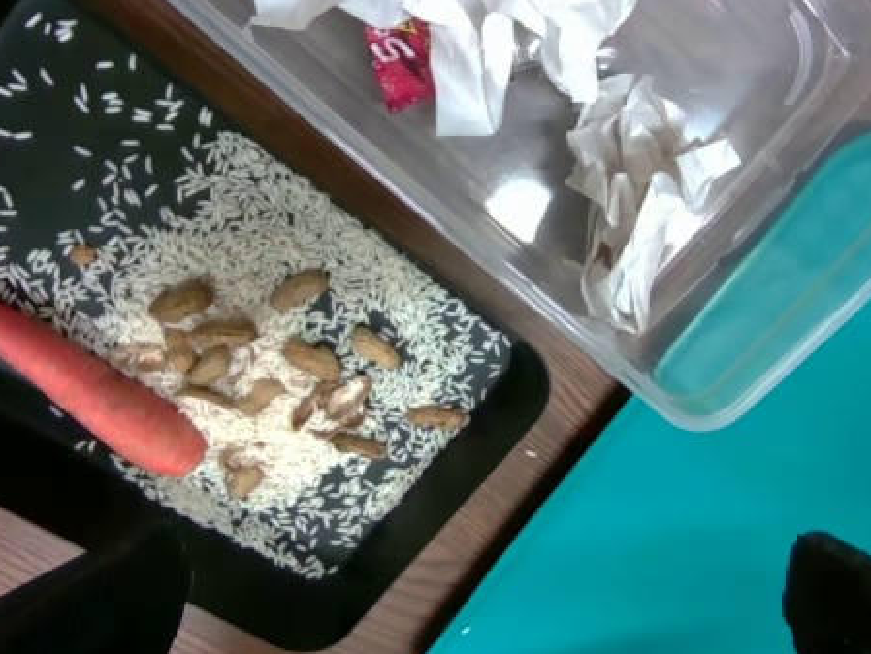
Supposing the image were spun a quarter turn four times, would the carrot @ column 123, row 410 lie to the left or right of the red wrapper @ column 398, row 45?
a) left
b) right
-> a
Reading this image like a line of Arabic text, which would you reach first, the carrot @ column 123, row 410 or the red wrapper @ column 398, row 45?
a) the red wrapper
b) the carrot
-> a
